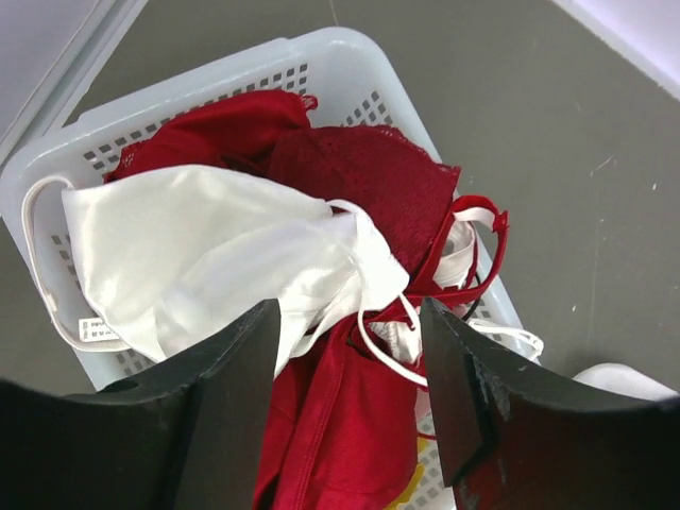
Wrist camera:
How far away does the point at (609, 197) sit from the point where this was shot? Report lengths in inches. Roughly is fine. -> 19 in
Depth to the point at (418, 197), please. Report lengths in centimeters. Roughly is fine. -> 27 cm
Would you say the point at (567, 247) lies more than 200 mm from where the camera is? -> Yep
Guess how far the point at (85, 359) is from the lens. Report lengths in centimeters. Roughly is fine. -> 24 cm
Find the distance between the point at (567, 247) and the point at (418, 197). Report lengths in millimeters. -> 274 mm
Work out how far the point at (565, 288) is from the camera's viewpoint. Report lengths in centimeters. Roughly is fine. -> 45 cm
